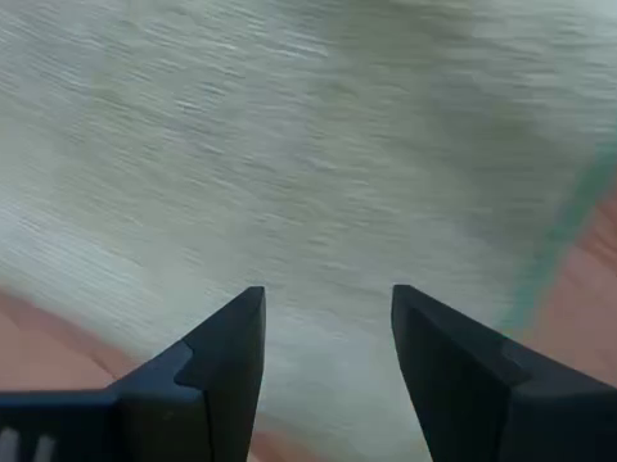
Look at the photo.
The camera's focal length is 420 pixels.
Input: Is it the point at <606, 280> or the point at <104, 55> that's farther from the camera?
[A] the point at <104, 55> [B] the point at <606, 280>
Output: [A]
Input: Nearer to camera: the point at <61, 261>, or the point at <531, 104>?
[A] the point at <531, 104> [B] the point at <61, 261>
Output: [A]
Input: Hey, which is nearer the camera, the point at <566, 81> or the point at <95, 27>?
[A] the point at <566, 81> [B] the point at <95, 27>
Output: [A]
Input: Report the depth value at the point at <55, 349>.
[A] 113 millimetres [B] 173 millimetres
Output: [B]
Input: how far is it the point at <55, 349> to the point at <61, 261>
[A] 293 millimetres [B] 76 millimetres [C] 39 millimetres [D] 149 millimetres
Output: [C]
